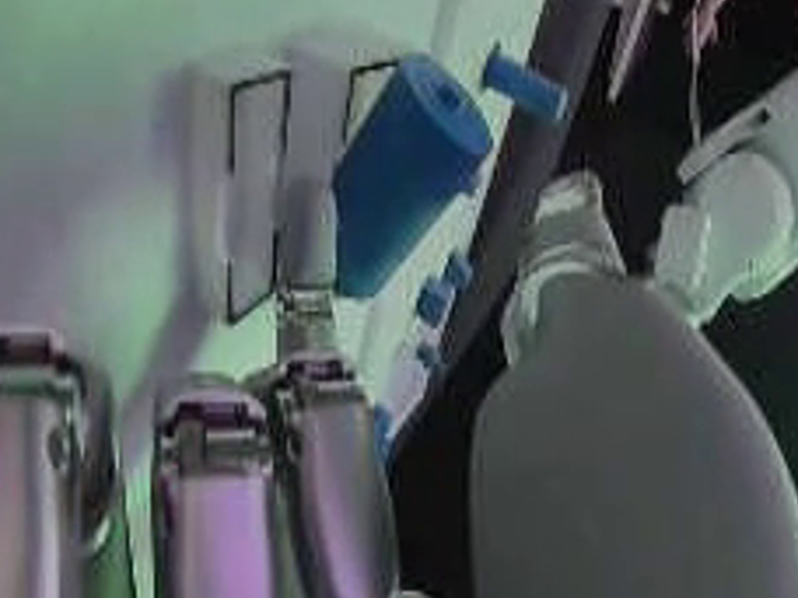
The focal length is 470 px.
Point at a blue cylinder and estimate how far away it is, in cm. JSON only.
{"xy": [404, 176], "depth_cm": 12.3}
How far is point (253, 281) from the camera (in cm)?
12.4
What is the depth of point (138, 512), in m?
0.139
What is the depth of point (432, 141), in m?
0.115
